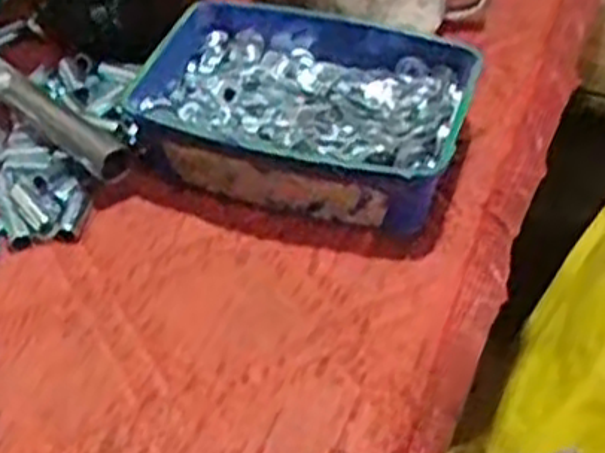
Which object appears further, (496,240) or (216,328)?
(496,240)

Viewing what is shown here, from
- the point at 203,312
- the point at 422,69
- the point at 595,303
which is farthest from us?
the point at 595,303

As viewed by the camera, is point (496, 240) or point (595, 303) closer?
point (496, 240)

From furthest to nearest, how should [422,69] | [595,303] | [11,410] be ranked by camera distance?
[595,303] → [422,69] → [11,410]

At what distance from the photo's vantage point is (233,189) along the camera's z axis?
614mm

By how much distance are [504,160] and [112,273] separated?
0.891 ft

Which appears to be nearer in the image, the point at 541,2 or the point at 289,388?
the point at 289,388

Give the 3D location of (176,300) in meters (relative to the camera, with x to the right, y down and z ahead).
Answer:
(-0.073, 0.043, 0.571)

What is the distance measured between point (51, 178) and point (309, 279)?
0.180 m

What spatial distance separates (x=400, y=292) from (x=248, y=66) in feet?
0.659

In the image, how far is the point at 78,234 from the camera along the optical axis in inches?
23.69

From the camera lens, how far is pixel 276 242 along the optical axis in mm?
607

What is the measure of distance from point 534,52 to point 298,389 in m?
0.347

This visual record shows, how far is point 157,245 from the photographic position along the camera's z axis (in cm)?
60.4

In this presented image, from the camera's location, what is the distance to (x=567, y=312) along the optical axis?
3.322ft

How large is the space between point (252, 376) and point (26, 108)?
25.4cm

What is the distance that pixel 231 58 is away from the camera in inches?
26.41

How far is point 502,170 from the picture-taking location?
0.660 metres

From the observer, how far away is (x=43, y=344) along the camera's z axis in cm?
54.9

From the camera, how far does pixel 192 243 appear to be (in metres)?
0.599

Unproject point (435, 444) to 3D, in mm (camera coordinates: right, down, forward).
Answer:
(71, 117, 531)

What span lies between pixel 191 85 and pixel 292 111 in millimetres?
70

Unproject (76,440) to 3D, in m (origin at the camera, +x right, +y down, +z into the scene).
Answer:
(-0.116, 0.110, 0.507)
